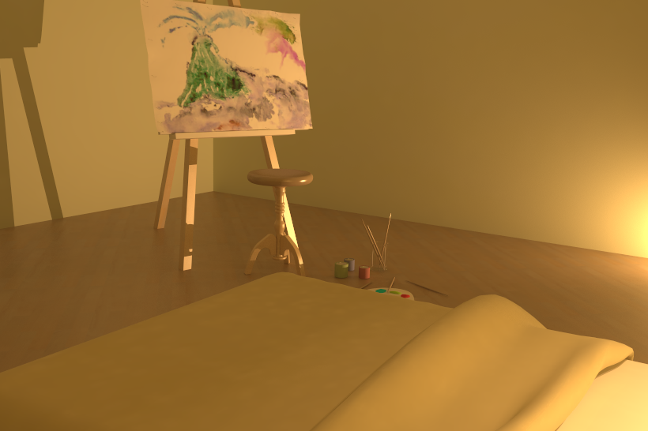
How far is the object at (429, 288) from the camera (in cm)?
367.2
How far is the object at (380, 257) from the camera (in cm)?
397.0
